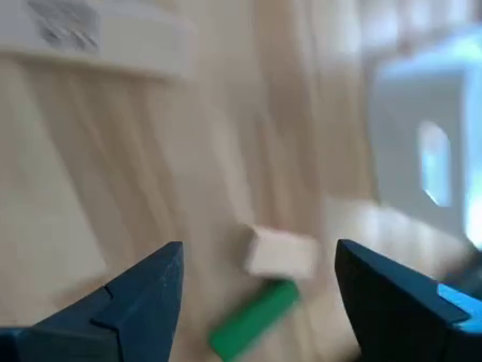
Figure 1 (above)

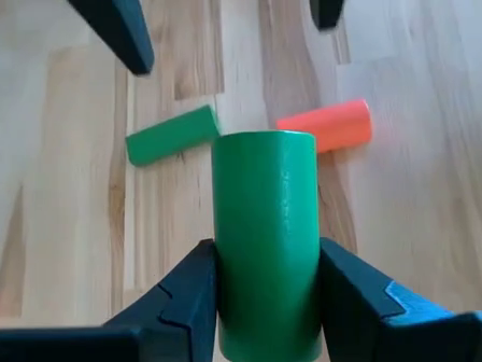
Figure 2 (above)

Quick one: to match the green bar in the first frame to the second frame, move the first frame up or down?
Up.

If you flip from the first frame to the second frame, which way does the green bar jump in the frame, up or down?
Up.

